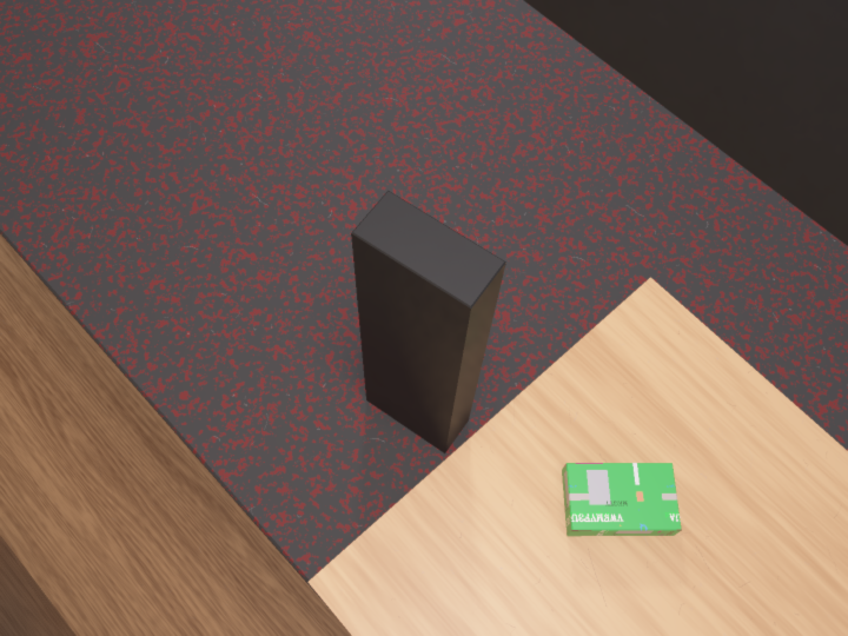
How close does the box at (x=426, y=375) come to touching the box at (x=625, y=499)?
8 centimetres
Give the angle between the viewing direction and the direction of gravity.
25°
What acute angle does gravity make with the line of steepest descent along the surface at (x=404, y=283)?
0°
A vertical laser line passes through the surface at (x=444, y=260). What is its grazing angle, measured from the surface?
90°
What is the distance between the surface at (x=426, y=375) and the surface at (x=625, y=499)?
19 centimetres
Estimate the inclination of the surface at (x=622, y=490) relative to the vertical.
90°
